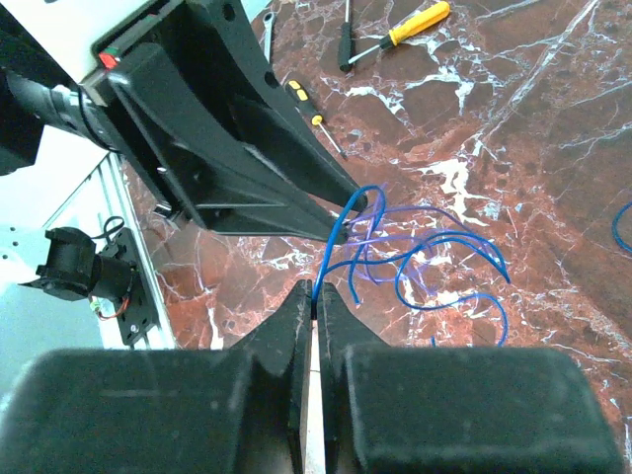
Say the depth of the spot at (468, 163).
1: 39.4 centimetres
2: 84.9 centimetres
1
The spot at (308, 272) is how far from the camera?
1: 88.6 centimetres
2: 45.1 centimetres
2
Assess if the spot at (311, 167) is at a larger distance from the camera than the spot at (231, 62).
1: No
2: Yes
2
